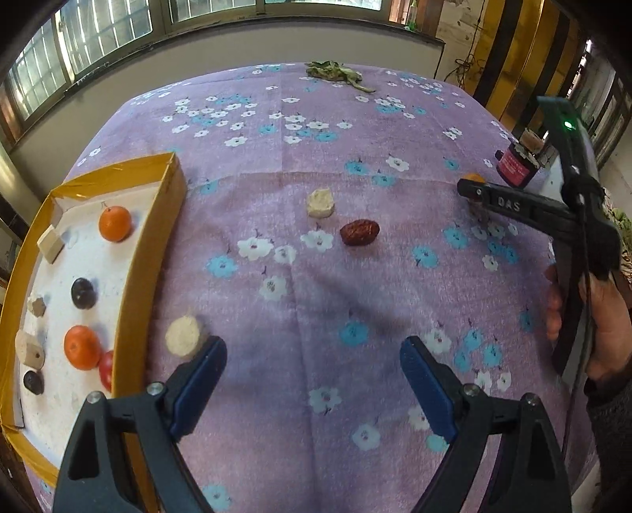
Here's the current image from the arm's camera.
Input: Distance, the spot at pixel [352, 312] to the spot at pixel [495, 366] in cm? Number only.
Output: 13.1
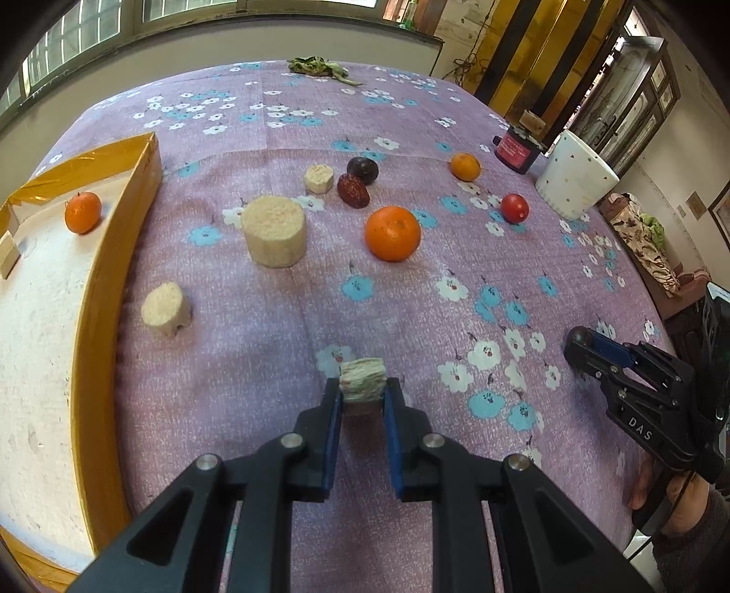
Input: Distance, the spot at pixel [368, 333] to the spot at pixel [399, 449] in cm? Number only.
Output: 8.5
